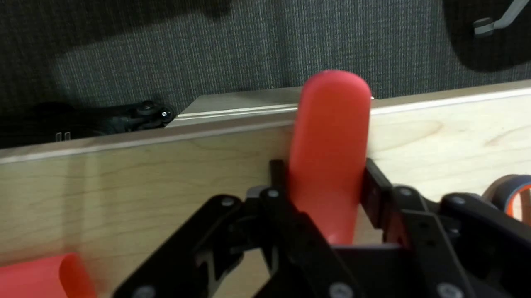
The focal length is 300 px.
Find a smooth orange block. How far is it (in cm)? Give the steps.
Pixel: (330, 131)
Edges: (290, 151), (365, 161)
Span in pixels = sqrt((365 - 290)**2 + (161 - 151)**2) = 76 px
Actual span ~ 3.8 cm
Distance from the camera = focal length * actual span / span in pixels = 300 * 3.8 / 76 = 15.0 cm
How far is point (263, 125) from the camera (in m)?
0.17
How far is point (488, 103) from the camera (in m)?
0.17
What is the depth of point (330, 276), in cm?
7.3
